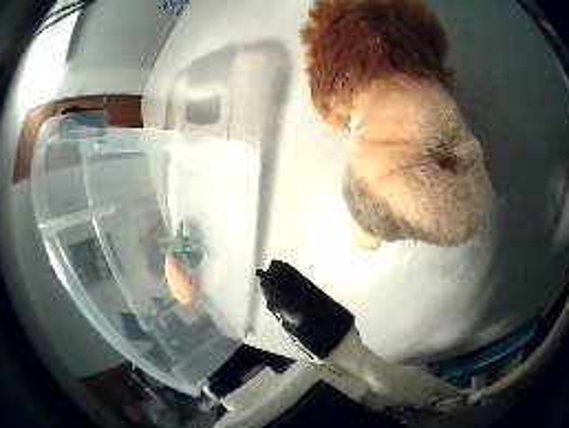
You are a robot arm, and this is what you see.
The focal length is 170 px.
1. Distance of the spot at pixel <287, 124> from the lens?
~13.9cm
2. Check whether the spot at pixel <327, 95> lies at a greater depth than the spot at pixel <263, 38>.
nope
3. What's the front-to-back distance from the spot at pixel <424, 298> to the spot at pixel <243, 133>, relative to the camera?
~5.9cm
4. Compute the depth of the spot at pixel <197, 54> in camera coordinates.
~18.3cm
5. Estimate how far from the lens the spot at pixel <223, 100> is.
~17.5cm
